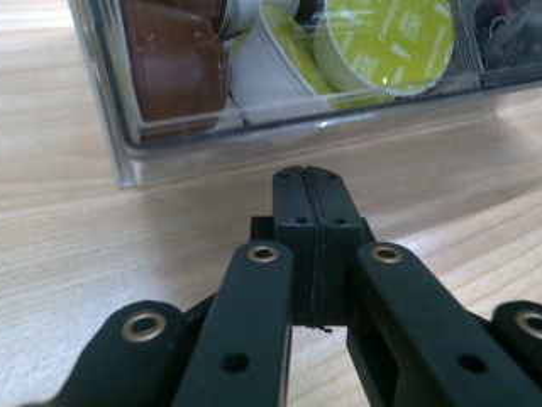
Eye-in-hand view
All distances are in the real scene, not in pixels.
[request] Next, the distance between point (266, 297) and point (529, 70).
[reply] Somewhere around 156 millimeters.
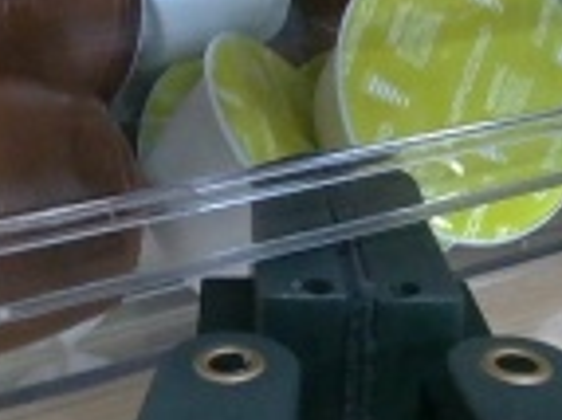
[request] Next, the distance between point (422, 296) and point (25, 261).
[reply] Somewhere around 54 millimeters.
